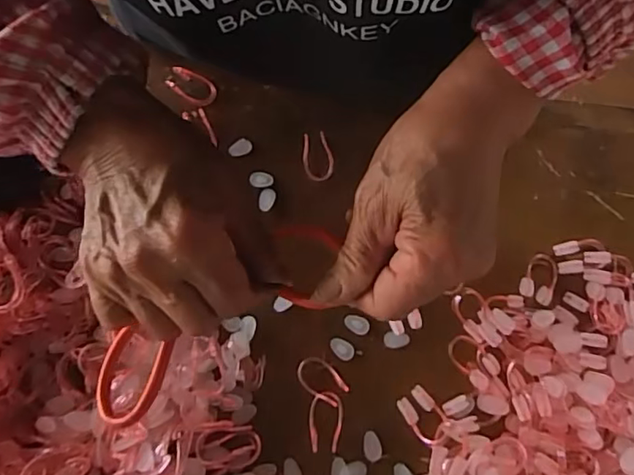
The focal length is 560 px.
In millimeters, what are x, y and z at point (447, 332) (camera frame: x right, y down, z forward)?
(89, 63, 382)

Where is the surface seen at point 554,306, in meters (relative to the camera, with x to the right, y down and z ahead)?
(0.162, 0.046, 0.376)

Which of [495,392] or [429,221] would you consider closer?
[429,221]

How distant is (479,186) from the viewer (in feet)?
0.808

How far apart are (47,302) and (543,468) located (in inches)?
12.99

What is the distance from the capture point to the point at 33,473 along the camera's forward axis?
0.355m

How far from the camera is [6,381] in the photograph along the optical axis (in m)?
0.377

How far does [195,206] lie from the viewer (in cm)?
26.2

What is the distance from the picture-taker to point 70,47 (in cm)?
25.6

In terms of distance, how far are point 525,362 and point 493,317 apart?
35 mm

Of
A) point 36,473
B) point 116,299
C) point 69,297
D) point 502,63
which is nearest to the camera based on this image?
point 502,63

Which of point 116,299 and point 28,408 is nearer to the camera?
point 116,299

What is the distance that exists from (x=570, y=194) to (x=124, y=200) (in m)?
0.303

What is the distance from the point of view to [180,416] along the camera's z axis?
0.369m

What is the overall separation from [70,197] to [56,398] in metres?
0.133

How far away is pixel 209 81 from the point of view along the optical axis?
42.8 cm

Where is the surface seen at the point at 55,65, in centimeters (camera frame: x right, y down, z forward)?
(-11.7, -7.9, 25.5)

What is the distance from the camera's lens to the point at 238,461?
376 millimetres

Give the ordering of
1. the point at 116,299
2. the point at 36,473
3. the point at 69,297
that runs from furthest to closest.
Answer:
the point at 69,297
the point at 36,473
the point at 116,299

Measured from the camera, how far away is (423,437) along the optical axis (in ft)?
1.196

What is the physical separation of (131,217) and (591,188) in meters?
0.316

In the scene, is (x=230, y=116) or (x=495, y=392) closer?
(x=495, y=392)

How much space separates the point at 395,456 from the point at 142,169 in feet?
0.798
